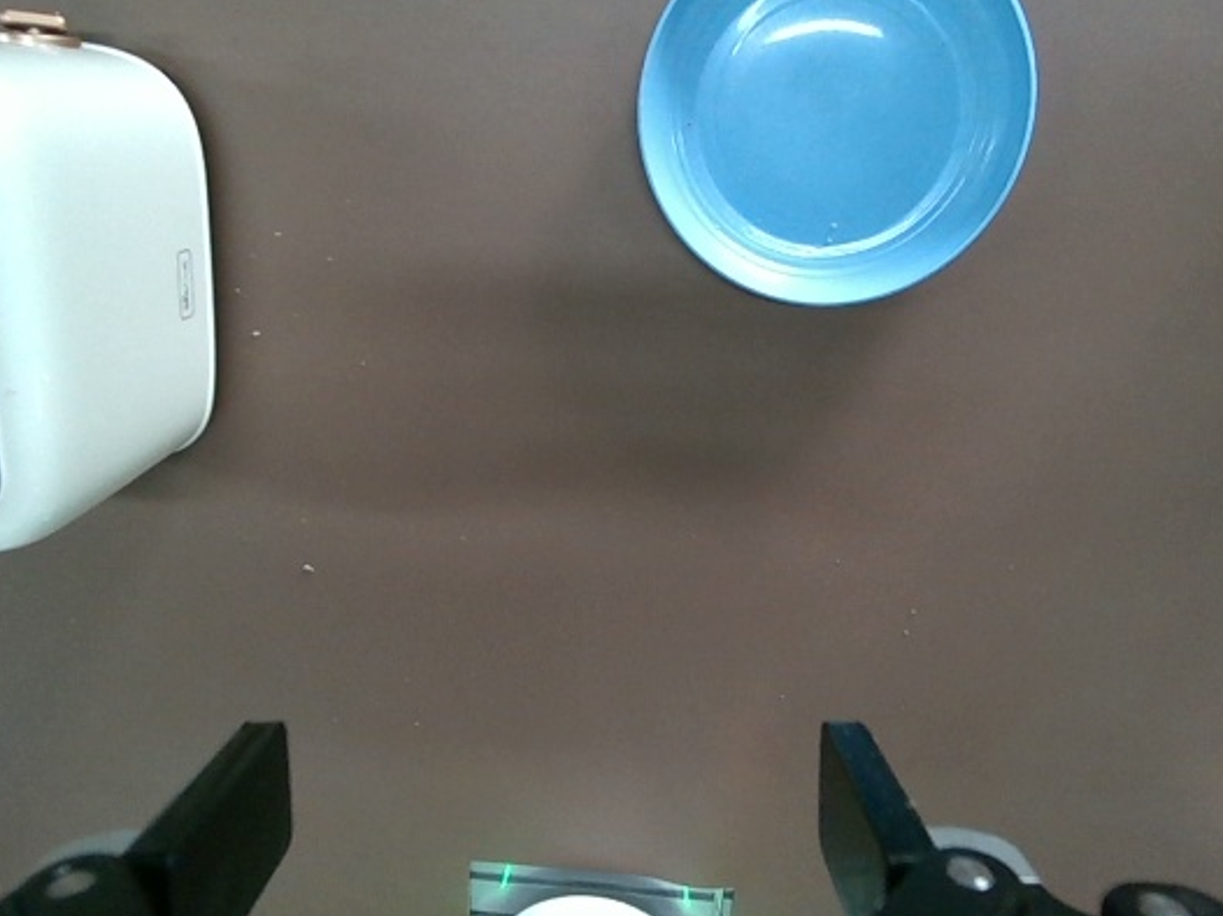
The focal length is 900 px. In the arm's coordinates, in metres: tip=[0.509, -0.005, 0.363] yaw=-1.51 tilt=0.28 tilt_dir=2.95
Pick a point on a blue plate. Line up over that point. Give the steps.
Blue plate: at (835, 98)
Going straight down, the gripper lands at: (641, 278)
Offset right in the image ≈ 0.102 m
Offset up in the image ≈ 0.096 m
Image right, in the arm's axes = (cos(yaw), sin(yaw)) = (cos(-1.51), sin(-1.51)) = (0.061, -0.998)
Image up, in the arm's axes = (-sin(yaw), cos(yaw)) = (0.998, 0.061)
Move = offset right × image right + offset up × image up = 0.102 × (0.061, -0.998) + 0.096 × (0.998, 0.061) = (0.102, -0.096) m
Goal = tip + move = (0.509, -0.005) + (0.102, -0.096) = (0.611, -0.101) m
Distance to move = √(0.102² + (-0.096)²) = 0.140 m
Lined up before the move (within 0.02 m)? 0.140 ≥ 0.02, so no
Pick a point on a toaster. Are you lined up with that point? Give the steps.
Toaster: at (36, 198)
Going straight down, the gripper lands at: (641, 278)
Offset right in the image ≈ -0.242 m
Offset up in the image ≈ 0.068 m
Image right, in the arm's axes = (cos(yaw), sin(yaw)) = (cos(-1.51), sin(-1.51)) = (0.061, -0.998)
Image up, in the arm's axes = (-sin(yaw), cos(yaw)) = (0.998, 0.061)
Move = offset right × image right + offset up × image up = -0.242 × (0.061, -0.998) + 0.068 × (0.998, 0.061) = (0.053, 0.246) m
Goal = tip + move = (0.509, -0.005) + (0.053, 0.246) = (0.562, 0.241) m
Distance to move = √(0.053² + 0.246²) = 0.252 m
Lined up (within 0.02 m)? 0.252 ≥ 0.02, so no
